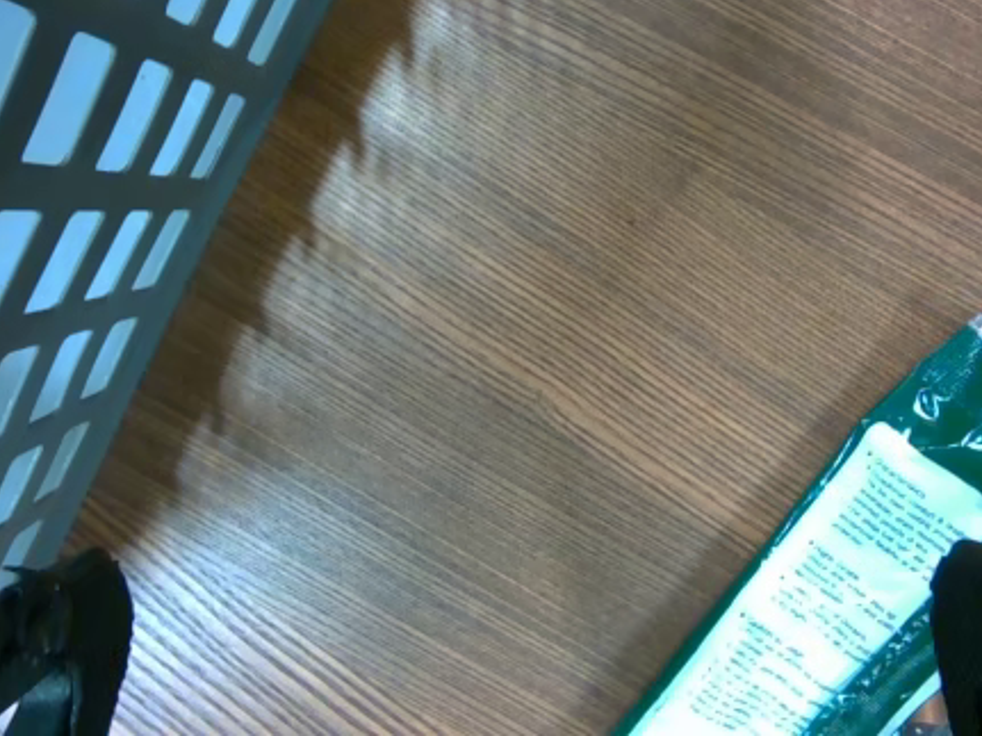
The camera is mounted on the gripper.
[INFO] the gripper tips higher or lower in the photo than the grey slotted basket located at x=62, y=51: lower
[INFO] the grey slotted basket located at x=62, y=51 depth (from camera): 0.14 m
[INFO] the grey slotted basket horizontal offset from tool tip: left 0.09 m
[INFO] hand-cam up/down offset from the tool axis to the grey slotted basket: up 0.06 m
